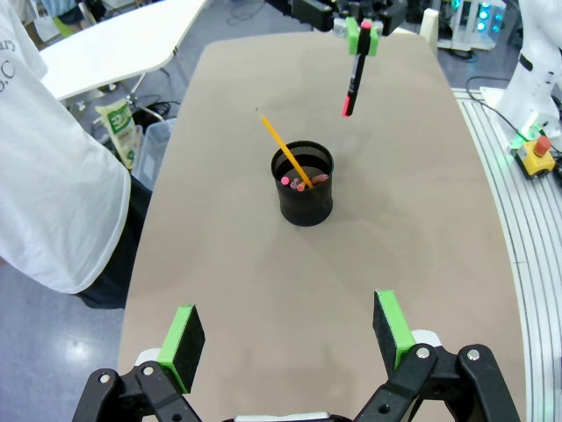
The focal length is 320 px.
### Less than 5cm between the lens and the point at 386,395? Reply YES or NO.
NO

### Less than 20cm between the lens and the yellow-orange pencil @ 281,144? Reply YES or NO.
NO

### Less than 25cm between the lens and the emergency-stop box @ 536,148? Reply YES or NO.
NO

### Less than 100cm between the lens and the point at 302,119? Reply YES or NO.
YES

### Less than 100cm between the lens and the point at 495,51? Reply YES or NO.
NO

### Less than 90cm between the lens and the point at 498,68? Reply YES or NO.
NO

